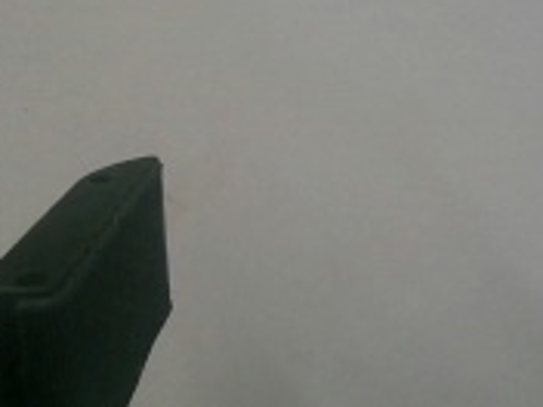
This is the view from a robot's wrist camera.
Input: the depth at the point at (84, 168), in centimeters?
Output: Looks like 20.3 centimeters.
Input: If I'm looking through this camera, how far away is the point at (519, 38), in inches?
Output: Roughly 9.5 inches from the viewpoint.
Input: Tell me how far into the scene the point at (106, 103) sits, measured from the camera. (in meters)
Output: Roughly 0.220 meters from the viewpoint.
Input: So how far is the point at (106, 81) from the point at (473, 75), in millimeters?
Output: 126 millimeters or so.
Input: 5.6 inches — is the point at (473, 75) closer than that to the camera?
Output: No.
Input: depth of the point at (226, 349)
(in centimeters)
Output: Maybe 16.6 centimeters.
